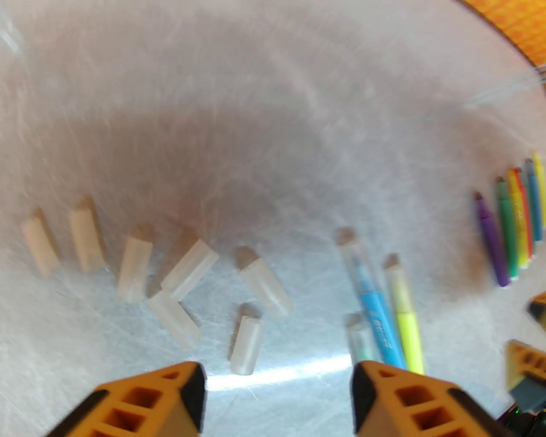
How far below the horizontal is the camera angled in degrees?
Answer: 76
